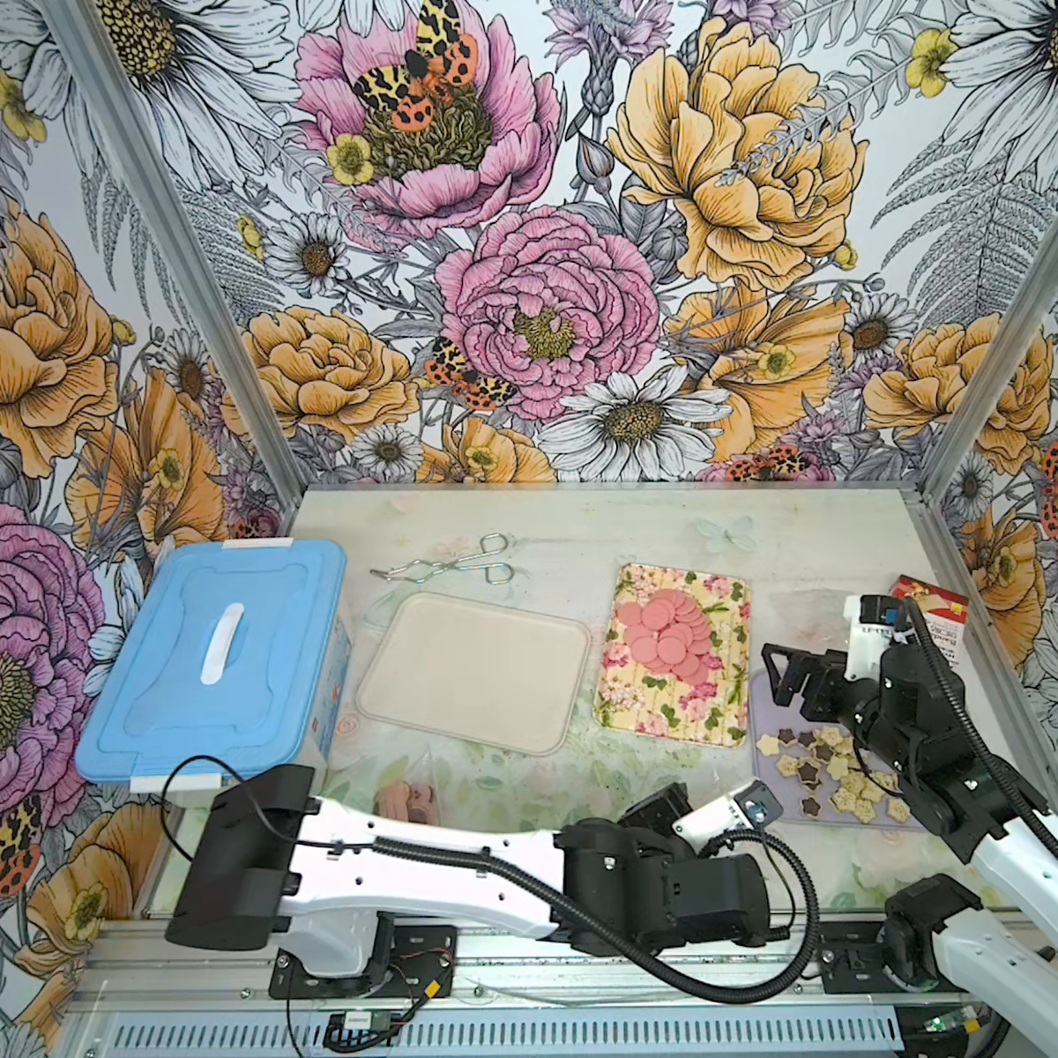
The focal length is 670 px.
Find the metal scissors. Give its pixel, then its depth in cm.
(491, 547), 115.6 cm
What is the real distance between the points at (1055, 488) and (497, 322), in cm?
85.5
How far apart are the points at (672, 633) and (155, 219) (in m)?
0.89
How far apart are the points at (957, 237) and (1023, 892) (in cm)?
83.4
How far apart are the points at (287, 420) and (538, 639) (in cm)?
58.7
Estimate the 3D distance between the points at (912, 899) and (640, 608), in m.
0.52
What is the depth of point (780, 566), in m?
1.14
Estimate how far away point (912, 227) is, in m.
0.92
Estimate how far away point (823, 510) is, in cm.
121.7
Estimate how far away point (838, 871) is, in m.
0.82
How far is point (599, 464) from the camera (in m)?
1.26
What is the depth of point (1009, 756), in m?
0.91
